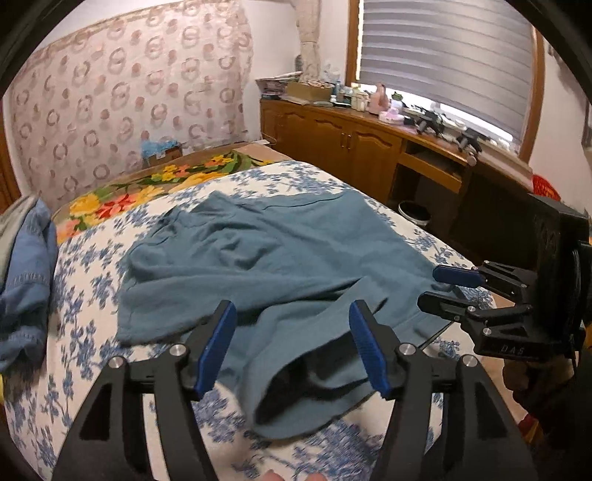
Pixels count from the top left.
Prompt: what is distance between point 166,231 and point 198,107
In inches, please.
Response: 75.1 in

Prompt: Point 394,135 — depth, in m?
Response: 1.065 m

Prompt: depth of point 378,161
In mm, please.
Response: 1227 mm

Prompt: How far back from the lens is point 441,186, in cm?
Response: 119.1 cm

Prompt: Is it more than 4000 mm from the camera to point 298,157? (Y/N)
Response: N

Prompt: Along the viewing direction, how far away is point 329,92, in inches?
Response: 59.3 in

